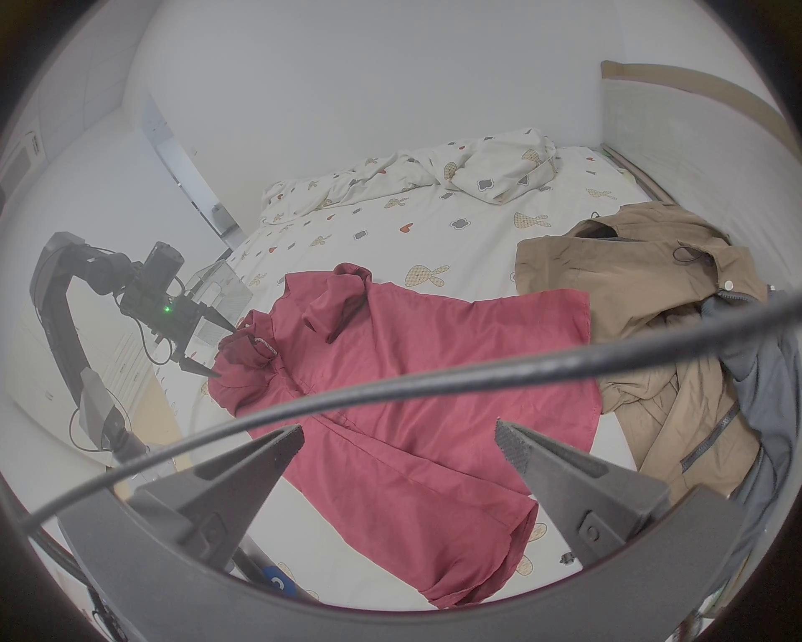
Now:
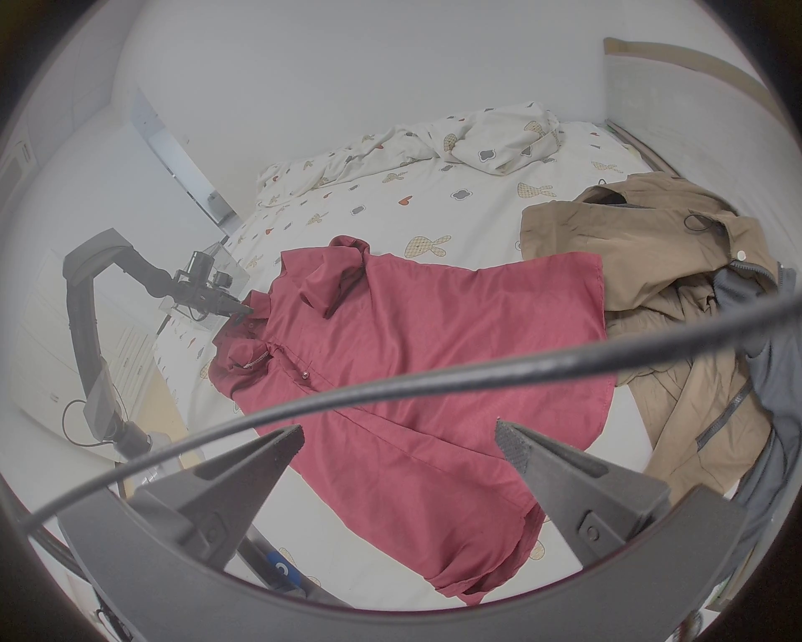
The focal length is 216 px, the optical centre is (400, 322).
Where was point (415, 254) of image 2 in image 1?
[415, 283]
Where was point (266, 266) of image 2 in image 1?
[269, 286]
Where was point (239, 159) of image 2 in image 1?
[245, 174]
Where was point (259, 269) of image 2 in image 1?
[262, 288]
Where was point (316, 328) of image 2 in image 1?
[319, 352]
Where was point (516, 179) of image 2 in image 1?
[512, 209]
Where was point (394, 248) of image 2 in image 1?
[395, 276]
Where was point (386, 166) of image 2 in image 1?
[388, 191]
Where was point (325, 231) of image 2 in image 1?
[328, 254]
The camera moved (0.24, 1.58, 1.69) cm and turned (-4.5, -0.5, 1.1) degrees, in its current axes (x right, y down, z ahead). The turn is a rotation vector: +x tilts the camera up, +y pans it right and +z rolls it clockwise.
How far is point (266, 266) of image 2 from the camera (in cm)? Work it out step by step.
Match in image 1: (269, 286)
Lens distortion: too large to triangulate
Depth by eye ≈ 57.6 cm
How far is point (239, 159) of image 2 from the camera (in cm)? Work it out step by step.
Match in image 1: (245, 174)
Lens distortion: too large to triangulate
Depth by eye ≈ 122.7 cm
